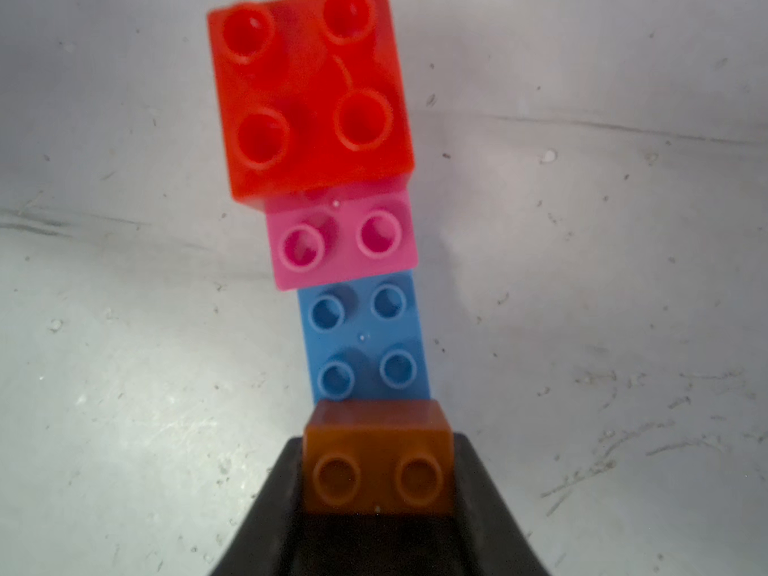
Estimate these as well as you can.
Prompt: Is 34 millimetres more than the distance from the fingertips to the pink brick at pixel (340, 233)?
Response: no

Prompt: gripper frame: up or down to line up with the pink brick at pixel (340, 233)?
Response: up

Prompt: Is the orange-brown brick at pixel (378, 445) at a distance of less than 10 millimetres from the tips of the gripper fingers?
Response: no

